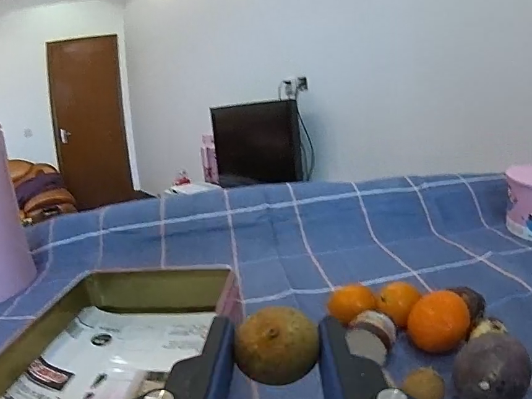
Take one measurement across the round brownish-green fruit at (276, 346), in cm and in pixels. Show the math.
True size ≈ 2.4 cm
Endpoints: (276, 307), (276, 385)
Size in pixels = 385 - 307 = 78 px
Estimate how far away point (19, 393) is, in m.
0.21
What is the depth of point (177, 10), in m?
2.64
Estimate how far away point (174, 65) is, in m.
2.89
